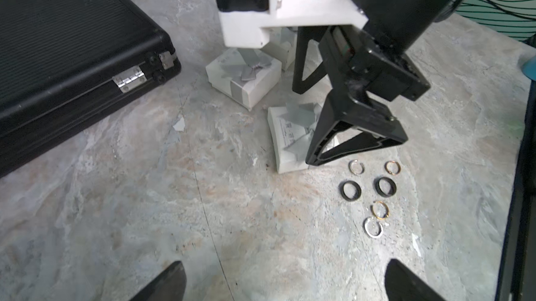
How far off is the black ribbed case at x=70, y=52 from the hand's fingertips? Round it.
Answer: roughly 32 cm
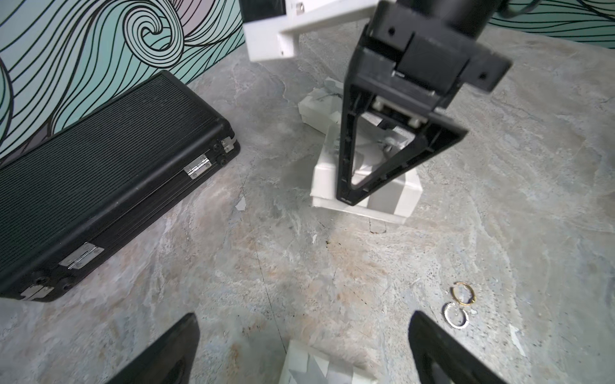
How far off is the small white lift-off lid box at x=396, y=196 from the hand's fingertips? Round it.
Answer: roughly 10 cm
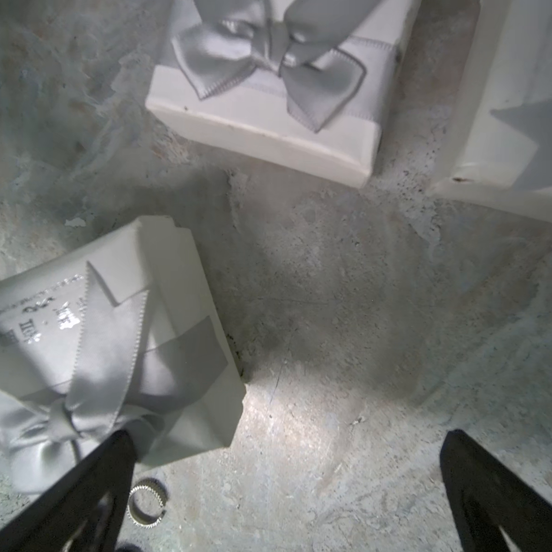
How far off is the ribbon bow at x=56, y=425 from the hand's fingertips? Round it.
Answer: roughly 7 cm
